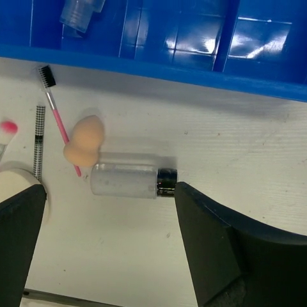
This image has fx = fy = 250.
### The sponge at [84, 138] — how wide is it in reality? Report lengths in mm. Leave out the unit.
32

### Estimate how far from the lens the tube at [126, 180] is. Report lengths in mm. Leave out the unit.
260

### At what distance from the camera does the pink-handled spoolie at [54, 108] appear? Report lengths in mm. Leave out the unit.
292

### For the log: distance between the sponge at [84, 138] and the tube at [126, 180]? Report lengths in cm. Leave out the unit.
6.1

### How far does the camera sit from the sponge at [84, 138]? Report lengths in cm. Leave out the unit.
26.2

